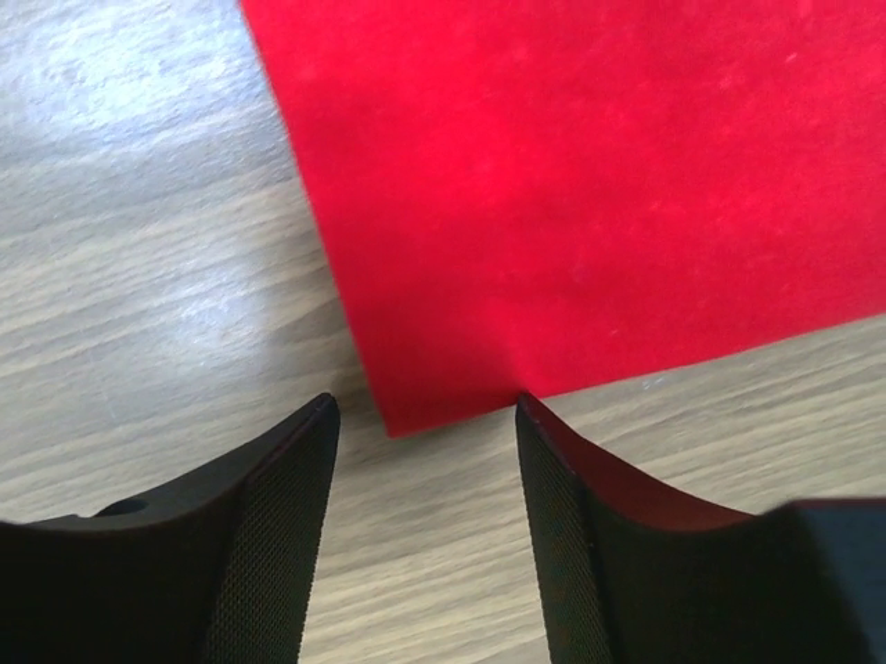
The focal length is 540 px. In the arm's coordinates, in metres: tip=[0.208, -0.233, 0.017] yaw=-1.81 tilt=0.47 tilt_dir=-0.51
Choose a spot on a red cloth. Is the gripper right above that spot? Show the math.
Red cloth: pixel (571, 194)
Where the gripper would land: (421, 397)
Error right in the picture ≈ 0.038 m
Error up in the picture ≈ 0.056 m
Picture right, in the arm's axes = (cos(yaw), sin(yaw)) = (cos(-1.81), sin(-1.81)) = (-0.237, -0.972)
Picture up, in the arm's axes = (-sin(yaw), cos(yaw)) = (0.972, -0.237)
Move = error right × picture right + error up × picture up = 0.038 × (-0.237, -0.972) + 0.056 × (0.972, -0.237) = (0.045, -0.050) m
Target = tip + move = (0.208, -0.233) + (0.045, -0.050) = (0.253, -0.283) m
Distance to move = √(0.045² + (-0.050)²) = 0.067 m
Lined up (within 0.02 m)? 0.067 ≥ 0.02, so no
